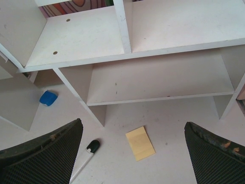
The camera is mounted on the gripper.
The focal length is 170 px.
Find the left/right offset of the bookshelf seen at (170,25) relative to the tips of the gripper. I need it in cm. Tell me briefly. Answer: Something like 5.6 cm to the right.
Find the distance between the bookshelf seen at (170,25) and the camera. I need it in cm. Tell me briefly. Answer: Estimated at 27.0 cm.
